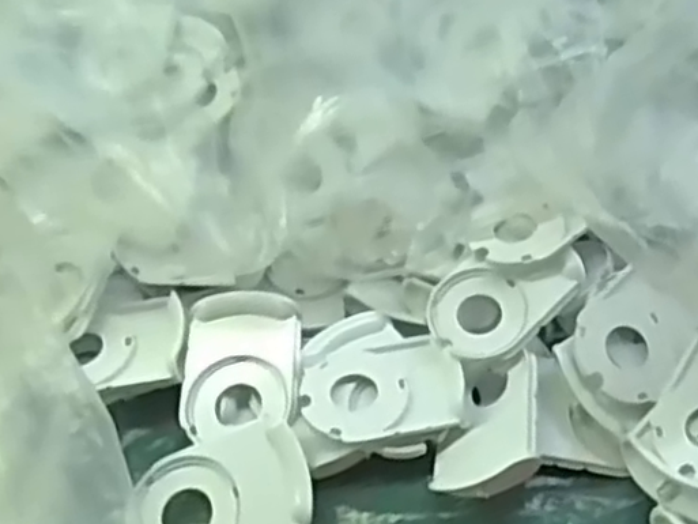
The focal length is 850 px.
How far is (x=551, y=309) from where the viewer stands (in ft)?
1.44

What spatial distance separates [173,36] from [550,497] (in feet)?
1.20

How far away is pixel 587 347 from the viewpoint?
0.42m

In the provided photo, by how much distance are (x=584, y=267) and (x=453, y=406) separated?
10.0 cm

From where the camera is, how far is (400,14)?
597 mm

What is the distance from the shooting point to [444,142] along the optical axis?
1.712ft

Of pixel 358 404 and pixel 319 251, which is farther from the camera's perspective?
pixel 319 251

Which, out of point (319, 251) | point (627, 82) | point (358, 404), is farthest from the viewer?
point (319, 251)

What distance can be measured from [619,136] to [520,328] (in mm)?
110

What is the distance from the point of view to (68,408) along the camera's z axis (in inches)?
15.93

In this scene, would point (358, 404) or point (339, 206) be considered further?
point (339, 206)

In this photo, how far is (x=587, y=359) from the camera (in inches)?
16.47

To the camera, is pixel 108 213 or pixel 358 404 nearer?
pixel 358 404

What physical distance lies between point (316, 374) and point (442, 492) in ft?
0.28

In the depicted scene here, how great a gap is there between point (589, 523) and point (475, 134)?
233 millimetres

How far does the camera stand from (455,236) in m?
0.49

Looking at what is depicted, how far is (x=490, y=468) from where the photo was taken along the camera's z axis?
400mm

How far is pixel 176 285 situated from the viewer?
1.654 feet

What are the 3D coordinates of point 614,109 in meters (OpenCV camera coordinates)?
(0.128, -0.073, 0.395)

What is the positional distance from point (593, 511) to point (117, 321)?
0.887 ft

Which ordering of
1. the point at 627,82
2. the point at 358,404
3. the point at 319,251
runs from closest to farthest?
the point at 627,82
the point at 358,404
the point at 319,251

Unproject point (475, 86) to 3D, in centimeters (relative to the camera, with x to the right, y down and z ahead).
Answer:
(7.7, -10.7, 51.0)

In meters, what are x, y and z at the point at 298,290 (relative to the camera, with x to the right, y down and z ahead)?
(-0.028, 0.016, 0.519)
